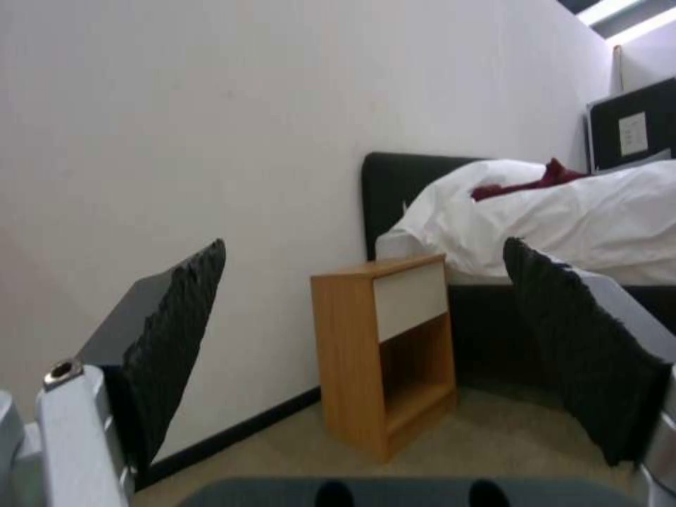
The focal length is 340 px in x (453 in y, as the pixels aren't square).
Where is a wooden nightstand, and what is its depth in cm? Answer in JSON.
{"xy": [381, 310], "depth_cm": 99.3}
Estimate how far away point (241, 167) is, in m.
1.291
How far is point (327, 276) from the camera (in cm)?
112.6
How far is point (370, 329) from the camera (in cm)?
99.2
